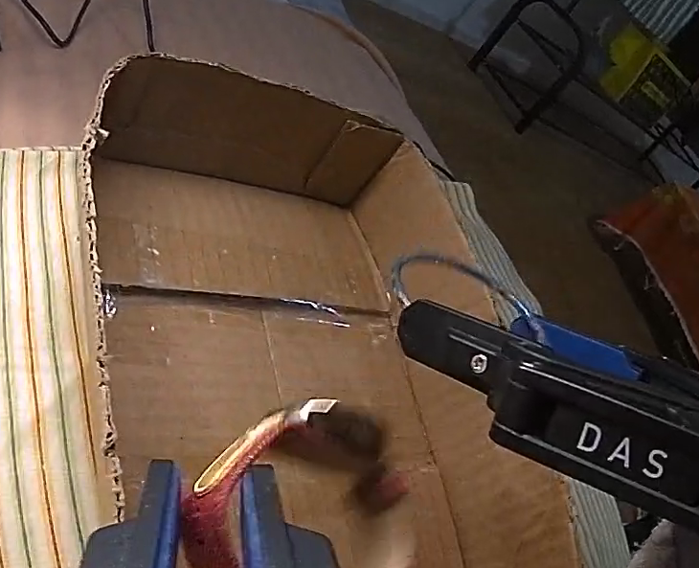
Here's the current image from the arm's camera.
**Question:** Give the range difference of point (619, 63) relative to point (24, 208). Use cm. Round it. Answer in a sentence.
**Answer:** The distance from the camera to point (619, 63) minus the distance to point (24, 208) comes out to 161 cm.

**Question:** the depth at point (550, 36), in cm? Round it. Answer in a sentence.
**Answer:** The depth at point (550, 36) is 195 cm.

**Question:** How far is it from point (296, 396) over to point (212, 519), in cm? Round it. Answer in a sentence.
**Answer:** The Euclidean distance from point (296, 396) to point (212, 519) measures 14 cm.

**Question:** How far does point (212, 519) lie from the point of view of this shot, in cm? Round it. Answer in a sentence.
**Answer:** Point (212, 519) sits 11 cm from the camera.

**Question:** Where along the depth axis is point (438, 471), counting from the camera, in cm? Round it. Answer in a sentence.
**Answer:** Along the camera's viewing axis, point (438, 471) is 27 cm out.

